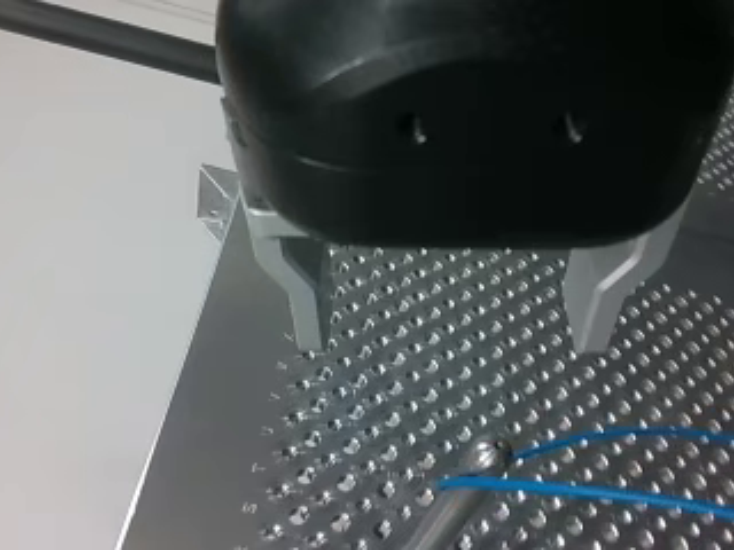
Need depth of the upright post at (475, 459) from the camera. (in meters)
Somewhere near 0.191 m.
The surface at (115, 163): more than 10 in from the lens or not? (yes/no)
yes
